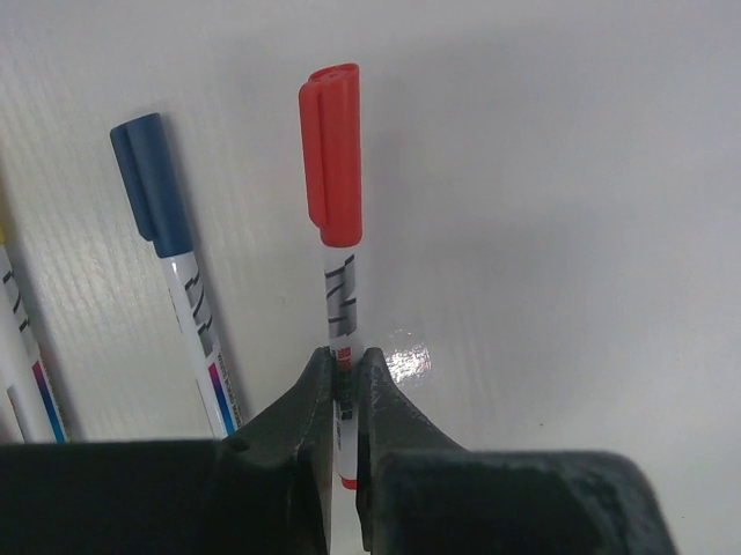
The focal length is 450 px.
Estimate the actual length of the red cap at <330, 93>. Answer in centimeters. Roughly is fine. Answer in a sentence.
I make the red cap at <330, 93> about 4 centimeters.
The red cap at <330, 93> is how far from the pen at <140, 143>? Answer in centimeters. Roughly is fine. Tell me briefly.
Around 6 centimeters.
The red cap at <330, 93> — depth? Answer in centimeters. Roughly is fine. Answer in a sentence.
I'd say 10 centimeters.
